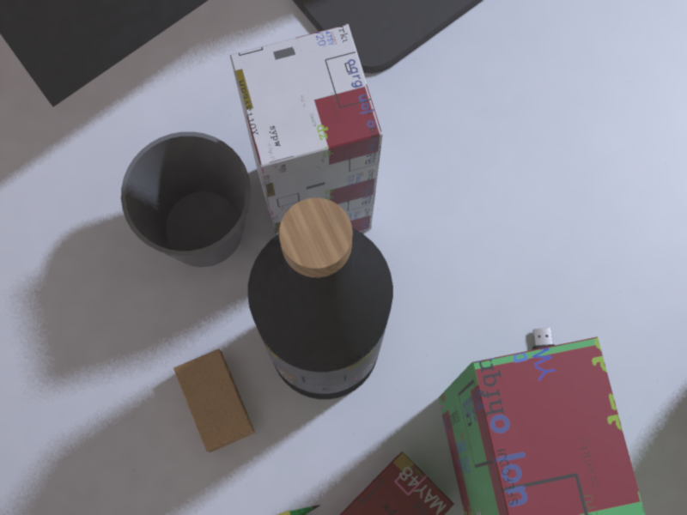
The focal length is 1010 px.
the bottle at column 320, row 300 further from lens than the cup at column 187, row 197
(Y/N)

N

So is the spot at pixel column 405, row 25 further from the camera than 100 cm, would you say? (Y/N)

N

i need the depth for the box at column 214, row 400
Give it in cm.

67.3 cm

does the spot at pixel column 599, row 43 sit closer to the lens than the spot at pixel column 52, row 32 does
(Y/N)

N

